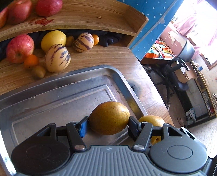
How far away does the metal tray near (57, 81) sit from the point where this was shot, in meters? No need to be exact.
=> 0.16 meters.
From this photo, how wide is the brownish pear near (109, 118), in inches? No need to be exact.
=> 2 inches.
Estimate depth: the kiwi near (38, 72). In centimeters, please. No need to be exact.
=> 15 centimeters.
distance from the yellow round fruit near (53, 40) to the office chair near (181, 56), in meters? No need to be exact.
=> 1.53 meters.
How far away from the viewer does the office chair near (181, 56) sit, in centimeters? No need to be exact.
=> 108 centimeters.
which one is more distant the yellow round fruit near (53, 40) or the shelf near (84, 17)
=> The shelf.
